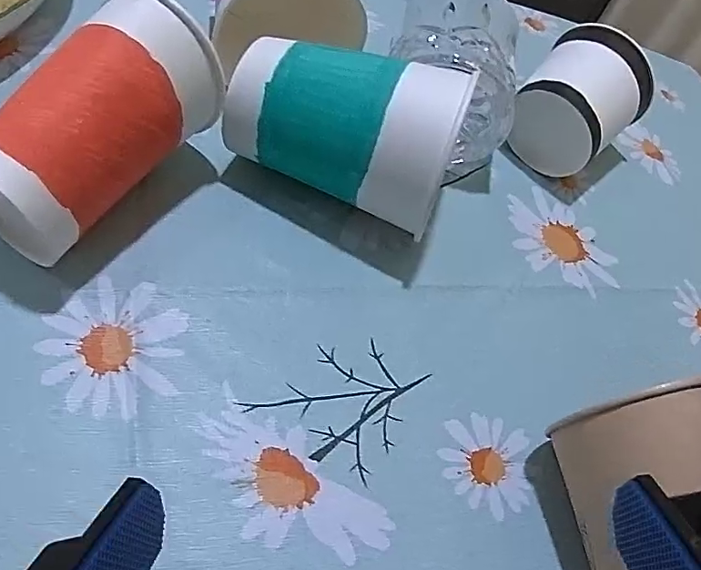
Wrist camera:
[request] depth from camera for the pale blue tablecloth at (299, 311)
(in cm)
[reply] about 21.3 centimetres
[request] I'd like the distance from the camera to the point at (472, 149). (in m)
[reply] about 0.271 metres
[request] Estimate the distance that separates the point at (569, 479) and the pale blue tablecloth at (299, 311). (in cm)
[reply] about 11.7 centimetres
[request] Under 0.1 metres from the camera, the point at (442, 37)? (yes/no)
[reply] no
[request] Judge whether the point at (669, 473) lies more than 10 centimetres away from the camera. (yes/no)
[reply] yes
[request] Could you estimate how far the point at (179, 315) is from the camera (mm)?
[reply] about 199 millimetres
